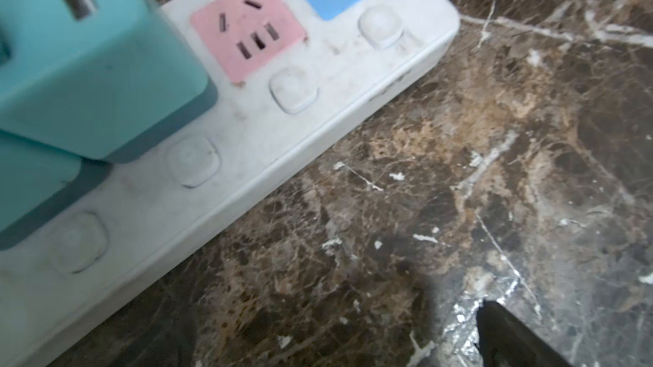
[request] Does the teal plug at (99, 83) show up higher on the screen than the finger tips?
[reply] Yes.
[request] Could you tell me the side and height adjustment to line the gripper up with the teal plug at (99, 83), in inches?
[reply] Left by 2.2 inches, up by 2.8 inches.
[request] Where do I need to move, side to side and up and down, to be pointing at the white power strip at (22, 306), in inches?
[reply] Left by 3.8 inches, up by 0.4 inches.
